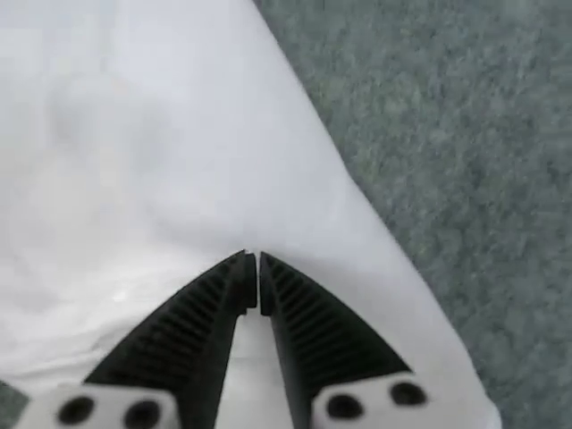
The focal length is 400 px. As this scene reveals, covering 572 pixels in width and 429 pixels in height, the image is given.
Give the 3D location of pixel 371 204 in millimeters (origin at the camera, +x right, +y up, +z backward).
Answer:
(34, 2, -153)

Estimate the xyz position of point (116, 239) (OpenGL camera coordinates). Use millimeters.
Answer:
(-55, -10, -137)

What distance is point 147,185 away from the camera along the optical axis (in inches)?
5.44

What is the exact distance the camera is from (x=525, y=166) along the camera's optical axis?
16.3cm

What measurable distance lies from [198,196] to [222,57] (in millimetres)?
48

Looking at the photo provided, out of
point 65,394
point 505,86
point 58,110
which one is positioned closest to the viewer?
point 65,394

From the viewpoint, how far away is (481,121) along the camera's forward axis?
0.515ft

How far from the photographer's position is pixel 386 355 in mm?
89

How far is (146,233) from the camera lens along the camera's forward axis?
0.138 metres

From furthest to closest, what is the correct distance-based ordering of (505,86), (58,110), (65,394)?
(505,86), (58,110), (65,394)

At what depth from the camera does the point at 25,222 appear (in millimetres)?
134

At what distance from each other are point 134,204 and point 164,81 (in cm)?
4.2

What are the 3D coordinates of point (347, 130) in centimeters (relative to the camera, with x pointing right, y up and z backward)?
(2.4, 2.9, -14.8)

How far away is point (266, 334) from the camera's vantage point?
148mm

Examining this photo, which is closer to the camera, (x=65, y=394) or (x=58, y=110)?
(x=65, y=394)

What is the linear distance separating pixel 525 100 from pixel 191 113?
12.8 centimetres

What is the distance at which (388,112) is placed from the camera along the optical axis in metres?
0.150

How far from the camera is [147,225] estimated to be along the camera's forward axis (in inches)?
5.43

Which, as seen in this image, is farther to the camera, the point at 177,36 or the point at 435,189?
the point at 435,189

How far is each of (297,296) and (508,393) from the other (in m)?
0.127

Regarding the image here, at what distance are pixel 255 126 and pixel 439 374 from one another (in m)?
0.118

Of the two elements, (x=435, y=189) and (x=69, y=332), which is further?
(x=435, y=189)

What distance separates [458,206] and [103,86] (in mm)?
136
